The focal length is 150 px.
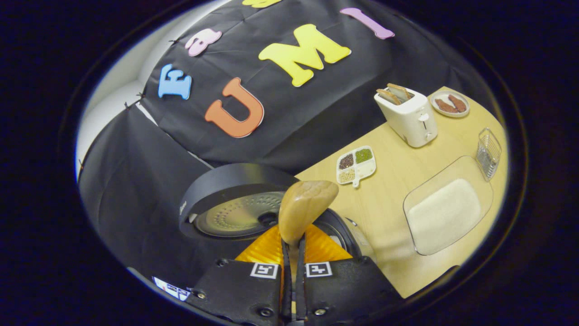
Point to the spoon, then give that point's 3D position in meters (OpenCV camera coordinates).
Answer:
(306, 203), at (0.010, 0.026, 0.085)

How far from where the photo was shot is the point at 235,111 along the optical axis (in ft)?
2.107

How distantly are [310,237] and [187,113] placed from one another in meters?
0.827

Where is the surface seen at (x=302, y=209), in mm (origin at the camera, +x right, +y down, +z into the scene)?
(7, 31, 87)

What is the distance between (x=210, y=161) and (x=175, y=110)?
41.3 centimetres

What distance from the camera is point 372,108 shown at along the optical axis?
574 millimetres

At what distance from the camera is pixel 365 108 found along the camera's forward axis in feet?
1.902

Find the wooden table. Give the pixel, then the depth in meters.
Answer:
[393, 194], 0.325 meters

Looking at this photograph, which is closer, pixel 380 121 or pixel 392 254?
pixel 392 254

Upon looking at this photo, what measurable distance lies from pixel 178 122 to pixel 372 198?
3.119 ft

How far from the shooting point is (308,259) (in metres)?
0.077

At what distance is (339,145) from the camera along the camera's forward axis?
0.717 meters

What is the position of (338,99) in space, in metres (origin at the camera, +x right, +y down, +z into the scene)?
(0.218, -0.343, 0.579)

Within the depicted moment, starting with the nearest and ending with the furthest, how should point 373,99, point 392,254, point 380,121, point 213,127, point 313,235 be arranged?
point 313,235
point 392,254
point 373,99
point 380,121
point 213,127

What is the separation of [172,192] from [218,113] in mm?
635

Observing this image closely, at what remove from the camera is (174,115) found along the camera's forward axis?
0.553 m

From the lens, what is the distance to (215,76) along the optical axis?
522mm

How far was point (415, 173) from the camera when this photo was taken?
30.3 centimetres

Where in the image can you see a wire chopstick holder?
(488, 151)

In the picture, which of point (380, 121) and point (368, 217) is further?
point (380, 121)

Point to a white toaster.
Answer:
[407,115]
